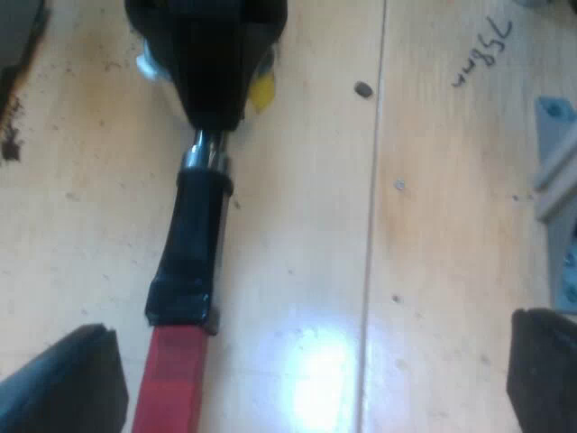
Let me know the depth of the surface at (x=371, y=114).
About 356mm
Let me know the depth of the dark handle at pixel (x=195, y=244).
About 239mm
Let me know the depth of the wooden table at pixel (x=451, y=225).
About 327mm
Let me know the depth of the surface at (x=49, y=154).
About 347mm
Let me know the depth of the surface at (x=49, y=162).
About 345mm
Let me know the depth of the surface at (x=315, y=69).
About 370mm
